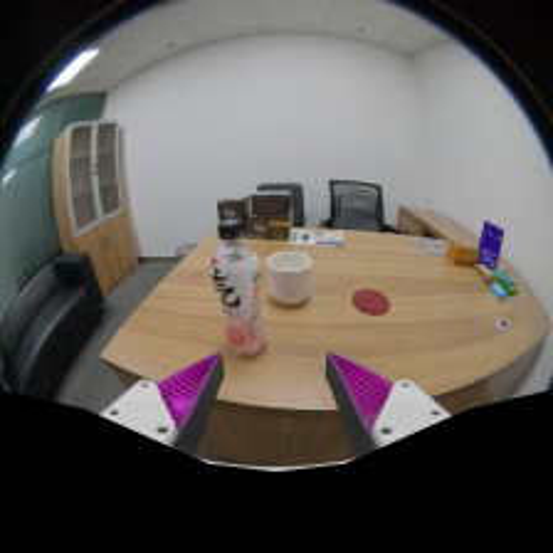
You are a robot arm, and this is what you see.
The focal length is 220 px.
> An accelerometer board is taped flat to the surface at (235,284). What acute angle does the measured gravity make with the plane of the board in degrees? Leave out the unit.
4
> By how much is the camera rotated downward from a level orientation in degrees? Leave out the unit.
31
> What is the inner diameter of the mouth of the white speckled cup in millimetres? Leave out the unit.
83
